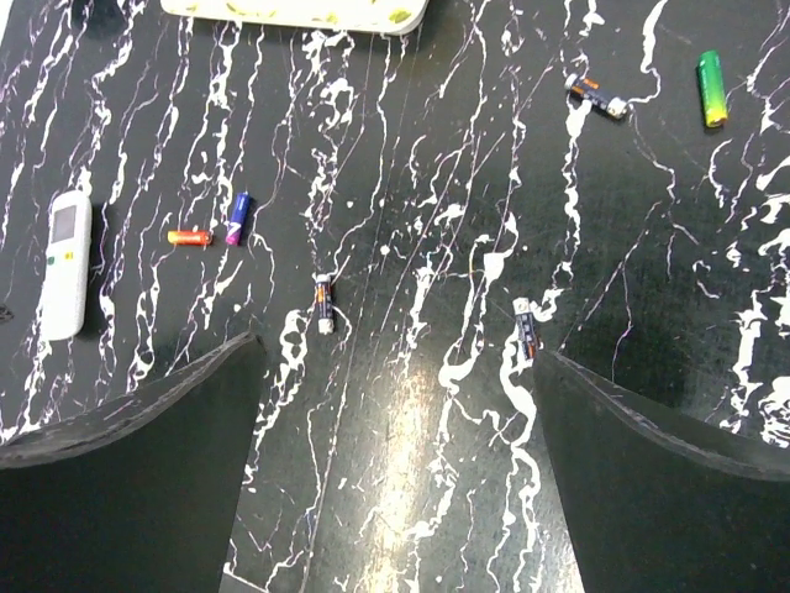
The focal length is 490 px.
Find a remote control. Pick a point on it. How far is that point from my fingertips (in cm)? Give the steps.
Where the fingertips would meet: at (394, 364), depth ≈ 14.9 cm
Remote control: at (66, 263), depth ≈ 45.4 cm
Forward = object depth - fingertip depth = 45.4 - 14.9 = 30.5 cm
Right of the fingertips ≈ -31.5 cm
Down from the fingertips ≈ -5.5 cm
Distance = √(forward² + right² + down²) = √(30.5² + (-31.5)² + (-5.5)²) = 44.2 cm
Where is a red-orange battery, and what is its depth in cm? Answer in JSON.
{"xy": [188, 237], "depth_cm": 41.5}
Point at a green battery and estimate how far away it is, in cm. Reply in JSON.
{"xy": [711, 87], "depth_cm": 27.5}
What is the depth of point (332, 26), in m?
0.393
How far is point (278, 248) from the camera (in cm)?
38.7
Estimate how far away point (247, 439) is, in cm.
14.0
